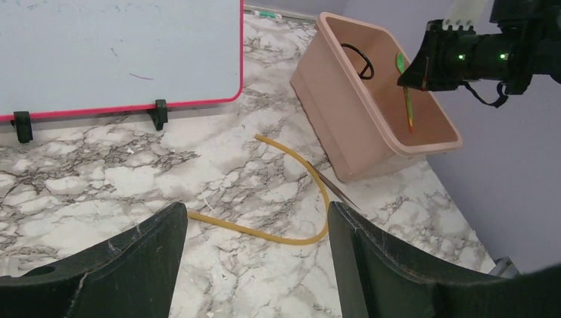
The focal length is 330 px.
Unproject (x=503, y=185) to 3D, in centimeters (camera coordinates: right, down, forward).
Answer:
(47.9, 5.8, 70.6)

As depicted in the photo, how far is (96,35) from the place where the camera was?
0.37 m

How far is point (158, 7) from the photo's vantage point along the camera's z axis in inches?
15.90

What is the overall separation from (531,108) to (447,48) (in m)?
0.33

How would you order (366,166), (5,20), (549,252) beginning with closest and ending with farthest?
(5,20) → (366,166) → (549,252)

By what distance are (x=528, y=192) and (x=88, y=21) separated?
817mm

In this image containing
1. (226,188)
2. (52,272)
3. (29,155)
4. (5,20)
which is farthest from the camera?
(226,188)

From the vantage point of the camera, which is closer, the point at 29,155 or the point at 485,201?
the point at 29,155

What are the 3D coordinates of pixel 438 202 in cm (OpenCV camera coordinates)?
(34.4, 9.5, 71.4)

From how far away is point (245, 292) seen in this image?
393mm

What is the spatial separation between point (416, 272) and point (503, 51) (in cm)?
42.2

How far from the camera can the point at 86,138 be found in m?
0.39

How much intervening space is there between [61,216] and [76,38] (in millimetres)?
194

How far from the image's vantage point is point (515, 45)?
381mm

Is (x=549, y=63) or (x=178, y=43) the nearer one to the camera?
(x=549, y=63)

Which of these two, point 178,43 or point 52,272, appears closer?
point 52,272

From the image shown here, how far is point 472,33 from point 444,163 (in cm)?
38.6

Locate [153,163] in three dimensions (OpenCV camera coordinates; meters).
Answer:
(-0.165, 0.006, 0.421)

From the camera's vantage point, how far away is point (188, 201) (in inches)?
16.44

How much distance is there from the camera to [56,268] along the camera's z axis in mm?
74

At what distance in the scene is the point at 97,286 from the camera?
6.8cm

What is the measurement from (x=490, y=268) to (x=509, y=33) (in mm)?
506

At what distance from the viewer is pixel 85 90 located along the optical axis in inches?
14.78
